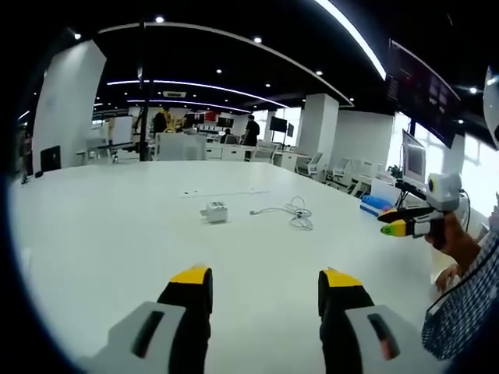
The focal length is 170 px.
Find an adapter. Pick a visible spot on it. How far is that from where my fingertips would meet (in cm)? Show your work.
Where the fingertips would meet: at (257, 254), depth ≈ 12.4 cm
Adapter: at (214, 210), depth ≈ 32.4 cm
Ahead = object depth - fingertip depth = 32.4 - 12.4 = 20.0 cm
Right of the fingertips ≈ -9.3 cm
Down from the fingertips ≈ -1.1 cm
Distance = √(ahead² + right² + down²) = √(20.0² + (-9.3)² + (-1.1)²) = 22.1 cm
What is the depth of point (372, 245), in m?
0.310
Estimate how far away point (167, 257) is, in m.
0.206
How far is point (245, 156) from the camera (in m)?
2.804
